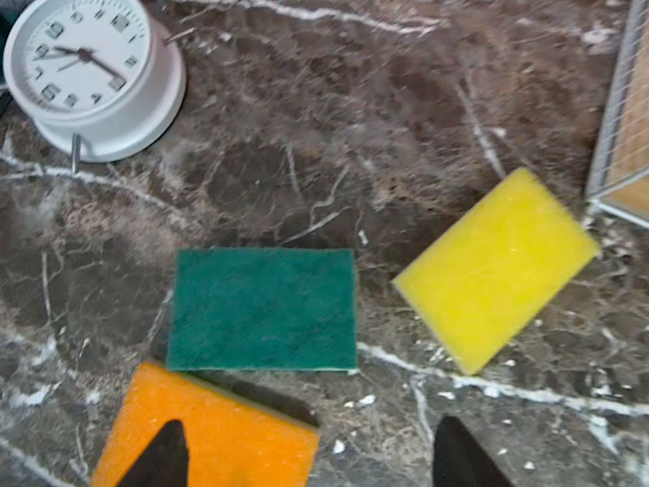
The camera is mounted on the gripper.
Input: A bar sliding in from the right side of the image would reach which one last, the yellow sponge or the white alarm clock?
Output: The white alarm clock.
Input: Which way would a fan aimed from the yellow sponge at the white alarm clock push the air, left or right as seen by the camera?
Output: Left.
